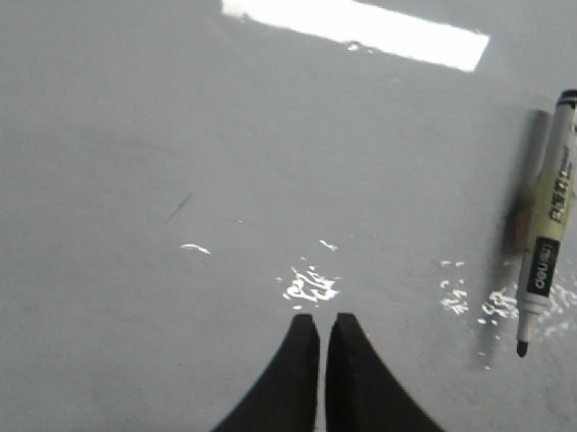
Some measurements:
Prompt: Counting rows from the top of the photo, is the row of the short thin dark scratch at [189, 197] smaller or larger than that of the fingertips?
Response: Smaller.

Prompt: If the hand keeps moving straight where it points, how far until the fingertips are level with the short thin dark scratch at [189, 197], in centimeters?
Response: About 11.4 cm.

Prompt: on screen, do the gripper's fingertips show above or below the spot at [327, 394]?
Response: Above.

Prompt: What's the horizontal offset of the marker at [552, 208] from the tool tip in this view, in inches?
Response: Right by 4.3 in.

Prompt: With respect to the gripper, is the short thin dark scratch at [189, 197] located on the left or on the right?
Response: Left.

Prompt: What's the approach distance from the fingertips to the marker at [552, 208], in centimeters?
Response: About 12.7 cm.

